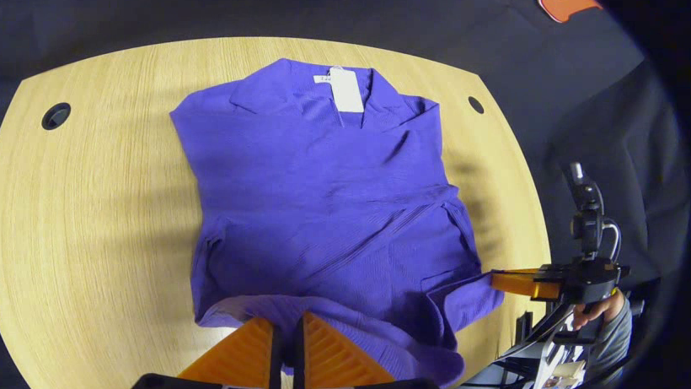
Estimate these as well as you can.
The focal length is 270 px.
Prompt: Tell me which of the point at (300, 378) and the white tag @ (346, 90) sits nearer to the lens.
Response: It's the point at (300, 378).

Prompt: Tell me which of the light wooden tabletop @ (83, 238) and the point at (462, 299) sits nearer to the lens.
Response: It's the light wooden tabletop @ (83, 238).

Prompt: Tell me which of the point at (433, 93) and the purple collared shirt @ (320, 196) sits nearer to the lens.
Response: It's the purple collared shirt @ (320, 196).

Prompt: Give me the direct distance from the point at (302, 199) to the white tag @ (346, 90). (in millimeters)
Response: About 247 mm, straight-line.

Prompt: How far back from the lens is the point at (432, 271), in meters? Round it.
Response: Around 0.40 m.

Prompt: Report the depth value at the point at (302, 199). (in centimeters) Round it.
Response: Close to 35 cm.

